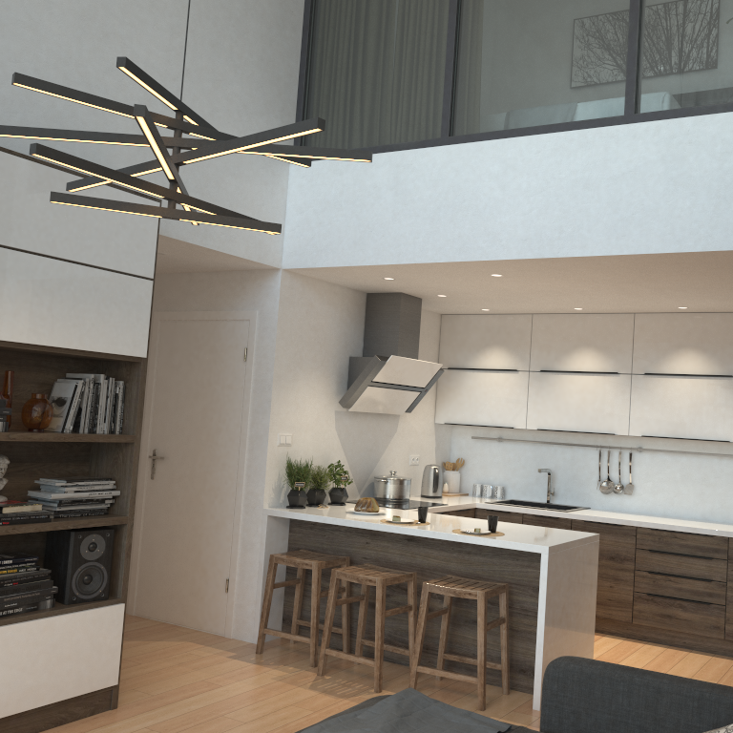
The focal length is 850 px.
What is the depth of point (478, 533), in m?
4.865
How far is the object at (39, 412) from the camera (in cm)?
382.1
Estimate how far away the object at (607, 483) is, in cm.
677.8
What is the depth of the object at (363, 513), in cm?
548.8
